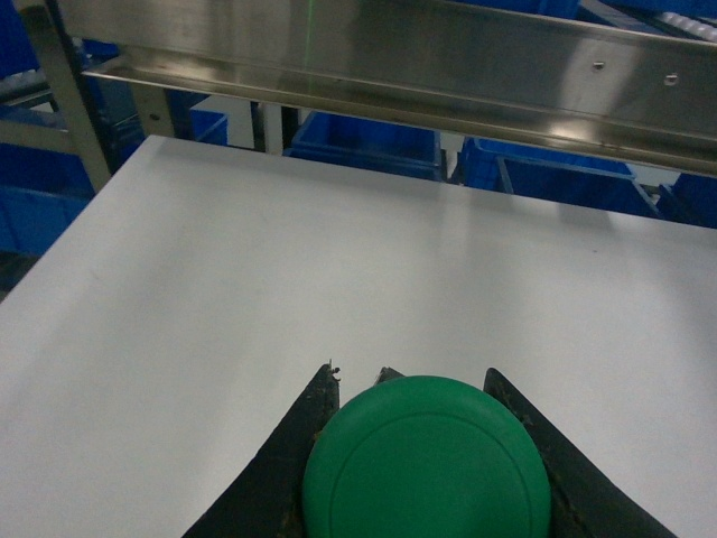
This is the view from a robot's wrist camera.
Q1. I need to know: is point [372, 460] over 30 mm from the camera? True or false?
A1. True.

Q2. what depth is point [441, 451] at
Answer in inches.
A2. Close to 2.6 in.

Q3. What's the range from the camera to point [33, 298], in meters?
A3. Approximately 0.357 m.

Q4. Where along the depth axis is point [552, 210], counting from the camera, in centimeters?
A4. I'd say 49.9 cm.

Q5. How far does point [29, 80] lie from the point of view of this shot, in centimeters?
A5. Somewhere near 74.2 cm.

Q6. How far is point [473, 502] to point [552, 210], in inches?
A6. Around 19.2 in, point to point.

